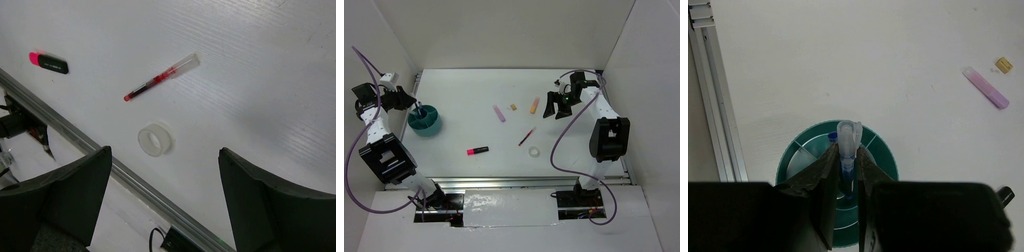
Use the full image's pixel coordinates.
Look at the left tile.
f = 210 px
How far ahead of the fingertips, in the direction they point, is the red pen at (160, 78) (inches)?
Estimated 5.6 inches.
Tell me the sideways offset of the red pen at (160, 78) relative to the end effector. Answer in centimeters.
1.1 centimeters to the left, roughly.
